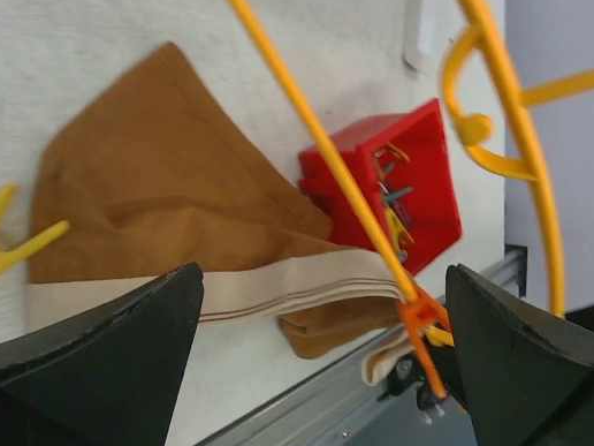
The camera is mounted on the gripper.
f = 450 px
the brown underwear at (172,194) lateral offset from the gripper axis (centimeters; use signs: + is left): 10.7
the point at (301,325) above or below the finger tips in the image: below
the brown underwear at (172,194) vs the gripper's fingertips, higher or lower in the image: higher
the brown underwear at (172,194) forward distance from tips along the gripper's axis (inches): 4.6
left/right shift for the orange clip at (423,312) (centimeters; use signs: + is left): -4.9
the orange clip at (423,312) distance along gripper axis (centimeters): 3.6
